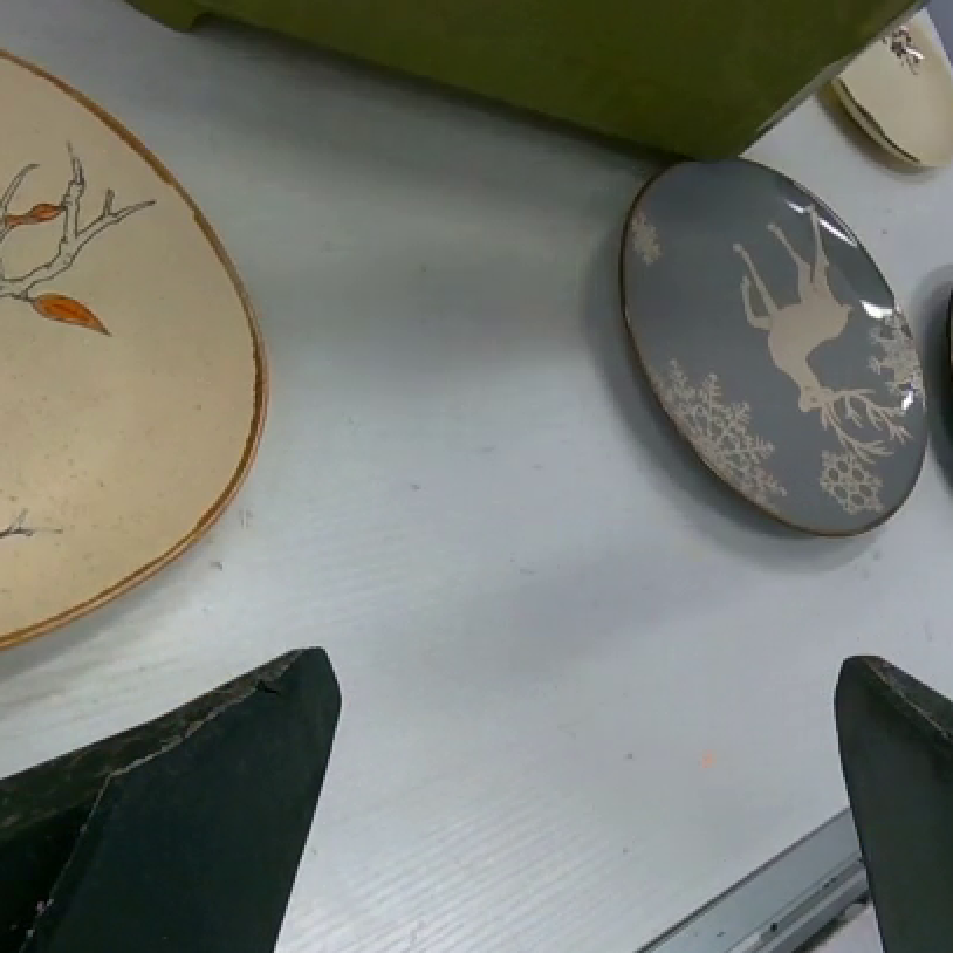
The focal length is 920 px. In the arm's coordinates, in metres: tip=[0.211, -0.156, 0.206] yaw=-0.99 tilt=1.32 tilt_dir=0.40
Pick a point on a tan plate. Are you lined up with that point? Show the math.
Tan plate: pixel (78, 375)
Where the gripper would land if it went straight down: (263, 803)
Offset right in the picture ≈ -0.079 m
Offset up in the picture ≈ 0.129 m
Picture right, in the arm's axes = (cos(yaw), sin(yaw)) = (cos(-0.99), sin(-0.99)) = (0.549, -0.836)
Picture up, in the arm's axes = (-sin(yaw), cos(yaw)) = (0.836, 0.549)
Move = offset right × picture right + offset up × picture up = -0.079 × (0.549, -0.836) + 0.129 × (0.836, 0.549) = (0.064, 0.137) m
Goal = tip + move = (0.211, -0.156) + (0.064, 0.137) = (0.275, -0.019) m
Distance to move = √(0.064² + 0.137²) = 0.151 m
Lined up (within 0.02 m)? 0.151 ≥ 0.02, so no
